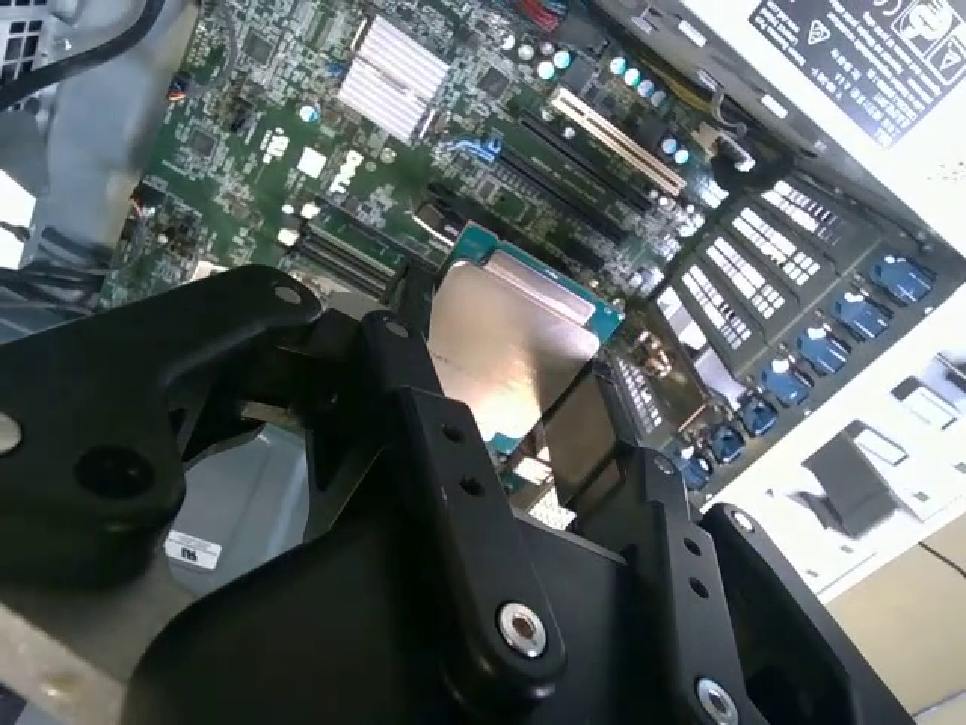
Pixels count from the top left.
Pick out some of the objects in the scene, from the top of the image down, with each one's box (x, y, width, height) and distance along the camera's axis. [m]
1. green motherboard: [103, 0, 612, 305]; 0.325 m
2. silver heatsink: [337, 17, 113, 126]; 0.299 m

